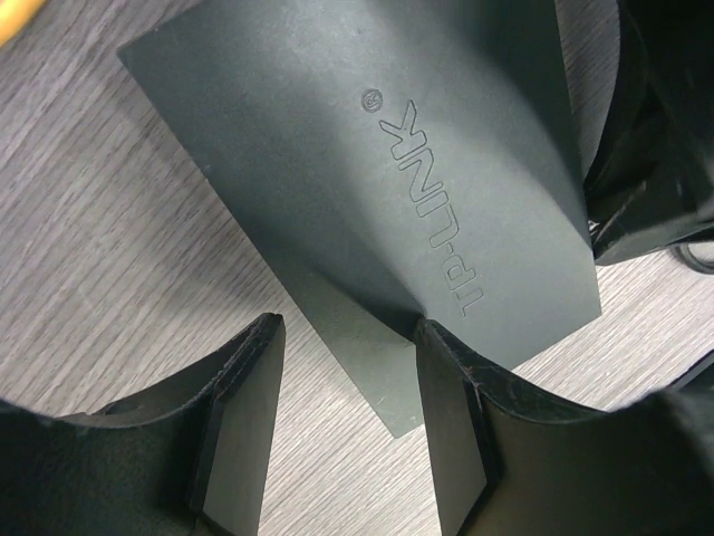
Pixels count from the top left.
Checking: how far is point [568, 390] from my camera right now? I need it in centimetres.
The depth is 24.4 cm.

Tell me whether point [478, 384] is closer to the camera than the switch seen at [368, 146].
yes

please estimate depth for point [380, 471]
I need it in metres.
0.229 m, roughly.

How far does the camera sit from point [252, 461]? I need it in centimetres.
Looks like 10.3 cm.

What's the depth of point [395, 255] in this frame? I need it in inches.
The depth is 5.3 in.

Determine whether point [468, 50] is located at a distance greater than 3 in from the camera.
yes

